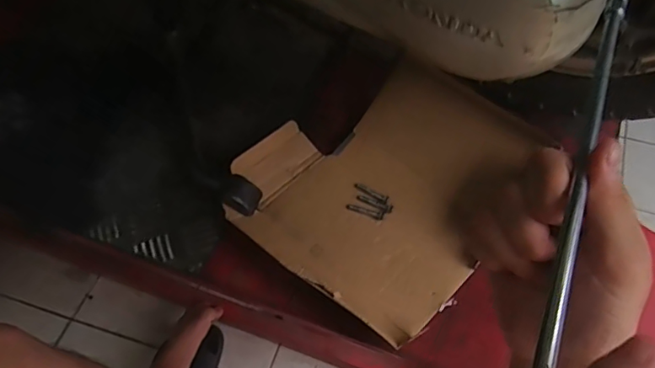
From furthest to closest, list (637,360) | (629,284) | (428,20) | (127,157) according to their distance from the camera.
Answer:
(127,157), (428,20), (629,284), (637,360)

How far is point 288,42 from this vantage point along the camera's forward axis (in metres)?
0.700

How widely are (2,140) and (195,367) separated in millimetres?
491

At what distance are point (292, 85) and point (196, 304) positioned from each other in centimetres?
45.9

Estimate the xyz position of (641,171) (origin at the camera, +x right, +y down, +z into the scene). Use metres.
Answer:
(0.701, -0.029, 1.093)

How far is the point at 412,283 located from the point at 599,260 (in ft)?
0.985

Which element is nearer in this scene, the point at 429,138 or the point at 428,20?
the point at 428,20

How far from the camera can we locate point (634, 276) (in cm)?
20.7

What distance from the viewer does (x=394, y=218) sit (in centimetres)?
54.3

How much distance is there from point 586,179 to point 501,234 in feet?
0.156

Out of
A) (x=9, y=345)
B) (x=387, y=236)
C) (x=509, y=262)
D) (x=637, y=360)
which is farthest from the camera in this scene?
(x=387, y=236)

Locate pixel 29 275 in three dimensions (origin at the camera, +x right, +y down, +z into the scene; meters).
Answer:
(-0.566, 0.178, 1.013)

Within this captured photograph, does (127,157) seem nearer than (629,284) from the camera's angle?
No

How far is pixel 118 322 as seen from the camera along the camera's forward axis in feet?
3.118

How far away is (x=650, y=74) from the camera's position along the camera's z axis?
1.516 feet

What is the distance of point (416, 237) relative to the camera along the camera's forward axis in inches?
20.80

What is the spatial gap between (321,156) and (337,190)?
0.167 ft

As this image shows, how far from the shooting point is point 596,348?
0.671 feet

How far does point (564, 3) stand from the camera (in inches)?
12.14

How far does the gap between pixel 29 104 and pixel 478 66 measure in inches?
19.32

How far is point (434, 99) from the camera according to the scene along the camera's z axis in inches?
21.95

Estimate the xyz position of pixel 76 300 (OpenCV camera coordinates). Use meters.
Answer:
(-0.468, 0.219, 0.982)

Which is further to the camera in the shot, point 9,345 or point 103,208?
point 103,208
